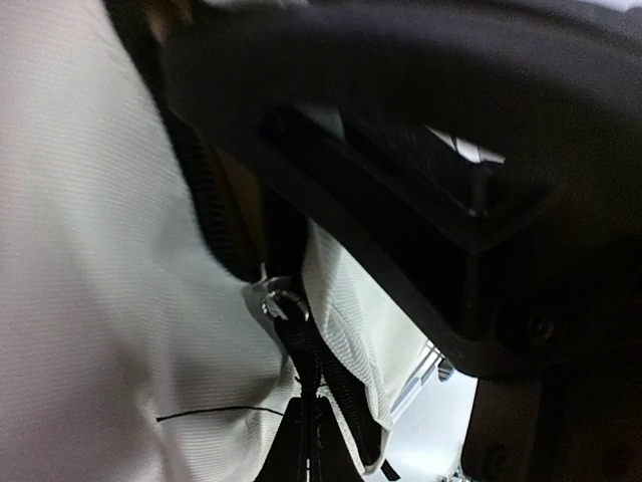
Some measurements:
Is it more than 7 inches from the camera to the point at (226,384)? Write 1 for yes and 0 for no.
0

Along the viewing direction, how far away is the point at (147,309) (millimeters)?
67 millimeters

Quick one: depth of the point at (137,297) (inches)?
2.6 inches

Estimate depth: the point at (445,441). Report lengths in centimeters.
60.1 centimeters

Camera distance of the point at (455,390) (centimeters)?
59.2 centimeters

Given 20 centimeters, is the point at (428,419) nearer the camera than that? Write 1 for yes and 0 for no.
0

